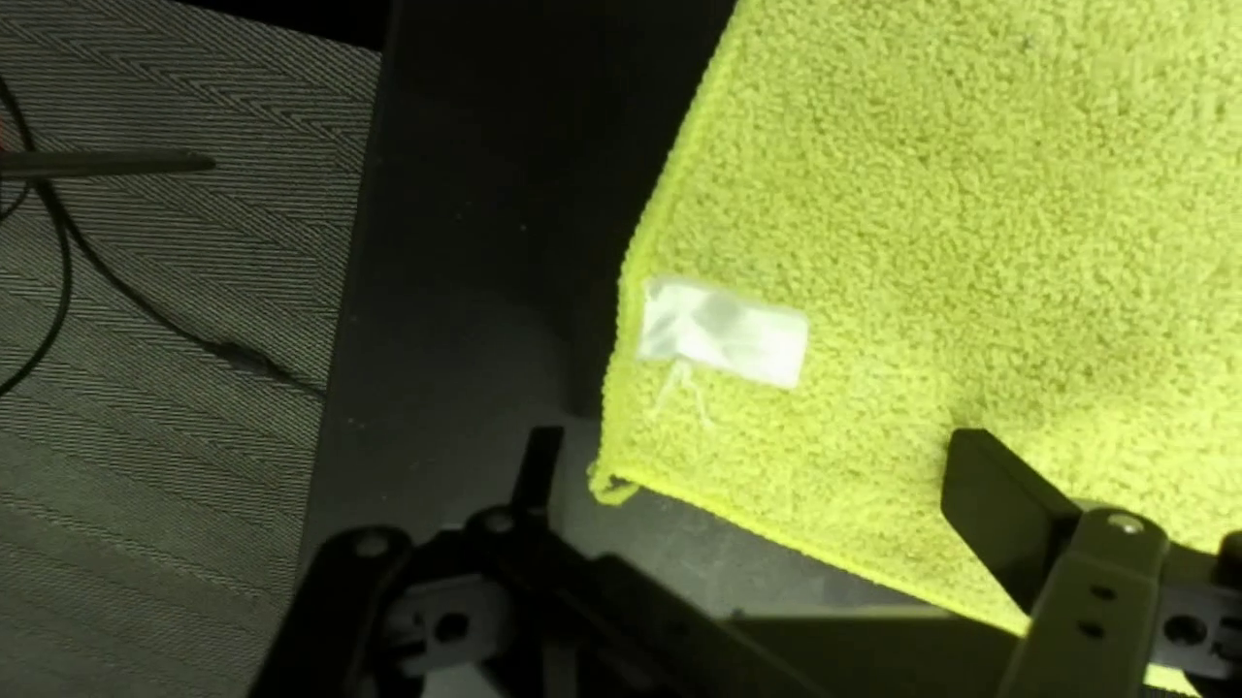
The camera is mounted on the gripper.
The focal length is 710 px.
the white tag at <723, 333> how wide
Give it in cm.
about 1.9 centimeters
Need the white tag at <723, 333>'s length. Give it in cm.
about 3.8 centimeters
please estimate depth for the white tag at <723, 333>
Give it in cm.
about 16.4 centimeters
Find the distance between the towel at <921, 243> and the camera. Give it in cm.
about 15.3 centimeters
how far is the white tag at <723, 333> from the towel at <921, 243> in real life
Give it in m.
about 0.047 meters
